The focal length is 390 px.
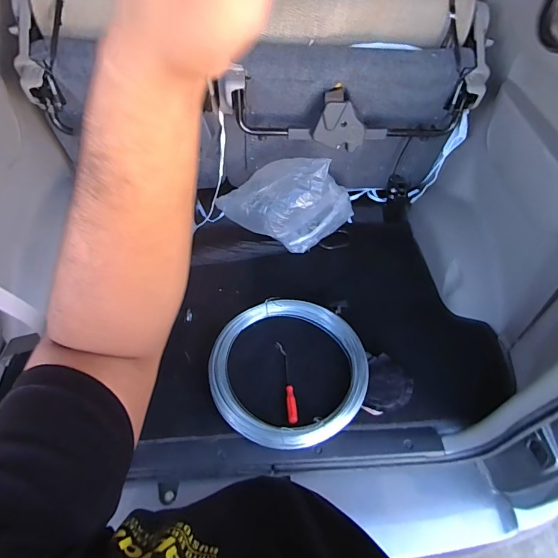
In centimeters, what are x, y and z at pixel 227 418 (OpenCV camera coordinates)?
(-12.8, 34.8, 98.0)

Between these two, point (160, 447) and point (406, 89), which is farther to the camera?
point (406, 89)

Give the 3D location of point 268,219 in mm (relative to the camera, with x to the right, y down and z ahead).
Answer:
(-33, -185, 1224)

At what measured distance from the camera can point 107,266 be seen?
247 millimetres

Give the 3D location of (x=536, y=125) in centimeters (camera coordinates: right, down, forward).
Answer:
(64.9, -38.6, 99.1)

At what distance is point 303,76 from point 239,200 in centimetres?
41.0

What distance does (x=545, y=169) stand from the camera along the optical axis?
97.2cm

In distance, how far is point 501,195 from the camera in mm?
1123

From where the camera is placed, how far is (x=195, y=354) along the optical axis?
107.0 centimetres

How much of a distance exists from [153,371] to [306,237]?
3.160ft

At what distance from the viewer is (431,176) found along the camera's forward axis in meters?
1.386

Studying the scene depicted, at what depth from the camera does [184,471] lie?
96.0 centimetres

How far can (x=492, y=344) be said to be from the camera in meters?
1.167

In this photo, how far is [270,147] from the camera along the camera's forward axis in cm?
131.8

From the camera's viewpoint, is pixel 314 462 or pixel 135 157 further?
pixel 314 462

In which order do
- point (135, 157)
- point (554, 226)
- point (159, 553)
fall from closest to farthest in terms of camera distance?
point (135, 157), point (159, 553), point (554, 226)

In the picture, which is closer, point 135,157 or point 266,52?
point 135,157

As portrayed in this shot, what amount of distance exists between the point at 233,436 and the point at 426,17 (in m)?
1.218

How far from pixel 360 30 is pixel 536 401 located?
1.015m

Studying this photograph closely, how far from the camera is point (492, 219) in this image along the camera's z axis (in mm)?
1159

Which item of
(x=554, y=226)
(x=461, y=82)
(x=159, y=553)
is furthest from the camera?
(x=461, y=82)

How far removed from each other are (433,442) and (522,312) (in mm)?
418

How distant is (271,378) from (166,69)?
3.082ft
